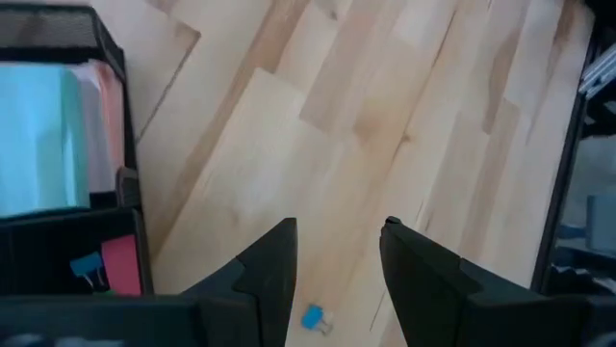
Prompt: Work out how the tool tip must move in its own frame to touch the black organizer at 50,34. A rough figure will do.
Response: 6 in to the left / 3 in up / 3 in forward

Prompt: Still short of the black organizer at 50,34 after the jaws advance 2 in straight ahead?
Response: yes

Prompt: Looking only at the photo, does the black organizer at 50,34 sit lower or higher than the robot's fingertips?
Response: higher

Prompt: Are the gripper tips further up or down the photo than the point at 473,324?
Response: up

